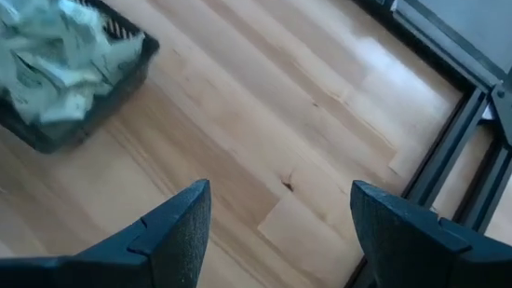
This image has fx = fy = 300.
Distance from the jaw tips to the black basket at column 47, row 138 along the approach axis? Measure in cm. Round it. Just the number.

10

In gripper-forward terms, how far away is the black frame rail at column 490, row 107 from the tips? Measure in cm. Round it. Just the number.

22

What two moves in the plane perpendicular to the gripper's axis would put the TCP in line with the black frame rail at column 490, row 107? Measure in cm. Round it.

24 to the right; 3 down

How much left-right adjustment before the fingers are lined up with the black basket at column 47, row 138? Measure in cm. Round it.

15 to the left

